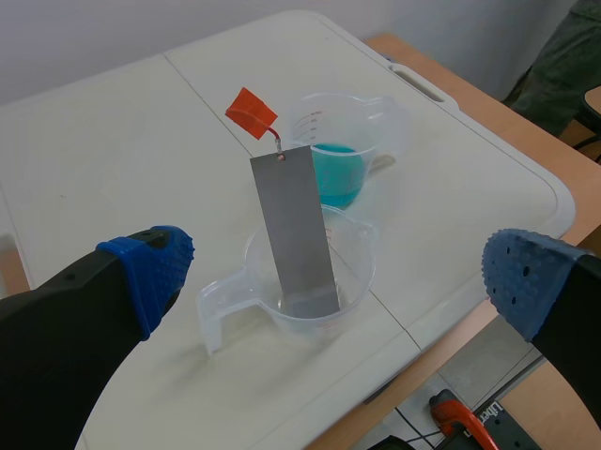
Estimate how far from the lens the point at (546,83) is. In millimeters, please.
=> about 1022 millimeters
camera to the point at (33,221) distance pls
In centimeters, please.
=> about 36.2 centimeters
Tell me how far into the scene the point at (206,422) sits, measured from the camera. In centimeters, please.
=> about 27.1 centimeters
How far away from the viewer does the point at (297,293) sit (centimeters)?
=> about 30.4 centimeters
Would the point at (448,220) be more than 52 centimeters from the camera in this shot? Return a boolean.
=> false
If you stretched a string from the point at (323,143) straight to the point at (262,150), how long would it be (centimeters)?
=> about 7.4 centimeters
